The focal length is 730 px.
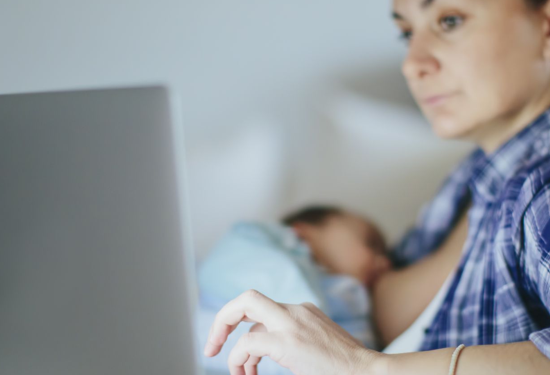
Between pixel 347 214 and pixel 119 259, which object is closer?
pixel 119 259

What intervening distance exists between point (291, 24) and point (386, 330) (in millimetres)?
1268

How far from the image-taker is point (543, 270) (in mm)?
821

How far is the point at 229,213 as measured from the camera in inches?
75.0

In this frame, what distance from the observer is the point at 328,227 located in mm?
1583

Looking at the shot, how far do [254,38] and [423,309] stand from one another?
4.30 ft

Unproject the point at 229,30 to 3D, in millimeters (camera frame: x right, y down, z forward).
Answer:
(-144, -507, 2384)

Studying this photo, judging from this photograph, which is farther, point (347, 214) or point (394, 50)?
point (394, 50)

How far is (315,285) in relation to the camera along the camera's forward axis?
1.26m

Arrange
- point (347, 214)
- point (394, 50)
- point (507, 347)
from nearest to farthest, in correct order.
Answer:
point (507, 347)
point (347, 214)
point (394, 50)

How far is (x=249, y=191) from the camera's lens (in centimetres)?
194

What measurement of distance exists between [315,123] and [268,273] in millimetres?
1082

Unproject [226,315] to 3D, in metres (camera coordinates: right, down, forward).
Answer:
(-0.05, 0.14, 0.77)

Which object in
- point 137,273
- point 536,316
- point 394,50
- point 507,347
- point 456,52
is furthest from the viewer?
point 394,50

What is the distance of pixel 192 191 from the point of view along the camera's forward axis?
1950mm

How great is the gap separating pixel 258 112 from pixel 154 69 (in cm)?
37

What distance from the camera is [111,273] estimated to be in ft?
1.83

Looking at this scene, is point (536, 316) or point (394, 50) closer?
point (536, 316)

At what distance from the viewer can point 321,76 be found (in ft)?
7.65

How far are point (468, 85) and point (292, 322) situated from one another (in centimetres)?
60

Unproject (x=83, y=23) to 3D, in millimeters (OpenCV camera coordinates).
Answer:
(-629, -541, 2470)

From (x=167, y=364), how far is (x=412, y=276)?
0.92 metres

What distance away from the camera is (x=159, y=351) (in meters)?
0.53
